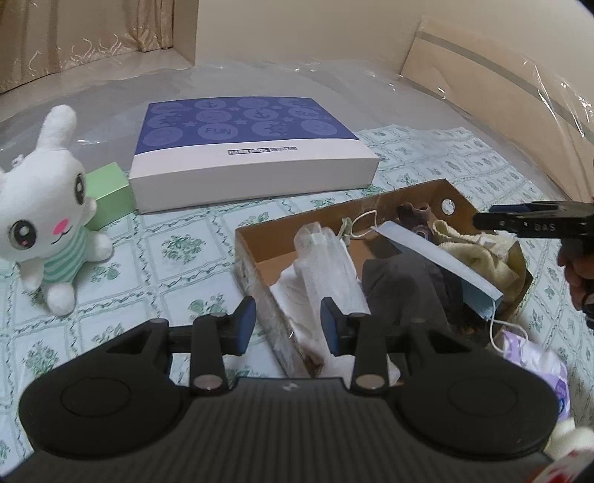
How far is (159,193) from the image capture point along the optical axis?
316 mm

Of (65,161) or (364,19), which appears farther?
(364,19)

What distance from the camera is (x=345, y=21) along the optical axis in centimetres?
101.9

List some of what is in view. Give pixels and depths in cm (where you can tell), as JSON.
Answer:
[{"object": "white bunny plush", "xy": [44, 230]}, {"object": "blue face mask", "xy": [439, 260], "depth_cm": 25.8}, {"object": "purple tissue pack", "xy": [534, 357]}, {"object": "open cardboard box", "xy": [256, 247]}, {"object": "cream towel", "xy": [479, 253], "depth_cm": 26.4}, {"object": "grey cloth", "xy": [405, 289], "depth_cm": 21.8}]

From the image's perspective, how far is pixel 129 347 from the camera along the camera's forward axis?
0.246 ft

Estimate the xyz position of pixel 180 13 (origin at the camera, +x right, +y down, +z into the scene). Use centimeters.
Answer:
(-54.3, -110.8, 97.2)

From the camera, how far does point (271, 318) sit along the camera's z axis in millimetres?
214

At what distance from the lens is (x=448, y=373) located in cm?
5.5

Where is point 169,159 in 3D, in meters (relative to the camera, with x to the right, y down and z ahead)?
(-0.150, -0.095, 0.318)

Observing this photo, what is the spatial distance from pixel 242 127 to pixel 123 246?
0.819ft

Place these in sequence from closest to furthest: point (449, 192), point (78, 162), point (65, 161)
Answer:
point (65, 161) < point (78, 162) < point (449, 192)

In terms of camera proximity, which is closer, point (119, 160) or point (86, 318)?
point (86, 318)

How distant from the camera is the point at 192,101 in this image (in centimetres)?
46.4

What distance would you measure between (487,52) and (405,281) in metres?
1.490

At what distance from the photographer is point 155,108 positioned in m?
0.432

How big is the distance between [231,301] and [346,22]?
1.371 m

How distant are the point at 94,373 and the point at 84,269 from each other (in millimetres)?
275

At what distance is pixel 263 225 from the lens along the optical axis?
25.9 centimetres
